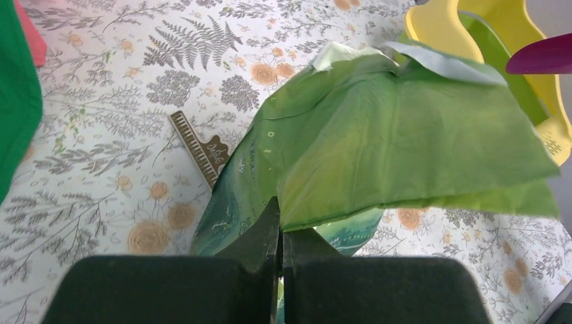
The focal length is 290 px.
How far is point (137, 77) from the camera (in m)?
0.372
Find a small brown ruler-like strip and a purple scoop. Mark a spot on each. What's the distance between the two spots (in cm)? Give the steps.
Small brown ruler-like strip: at (209, 153), depth ≈ 36.7 cm
Purple scoop: at (543, 57), depth ≈ 43.8 cm
Difference in the image plane ≈ 51.1 cm
Depth difference = 43.8 − 36.7 = 7.1 cm
Straight-line distance = √(difference in the image plane² + depth difference²) = √(51.1² + 7.1²) = 51.6 cm
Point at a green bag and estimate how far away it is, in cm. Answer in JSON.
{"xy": [378, 135], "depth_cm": 10.8}
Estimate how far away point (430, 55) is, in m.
0.126
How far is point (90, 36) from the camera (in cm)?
37.1
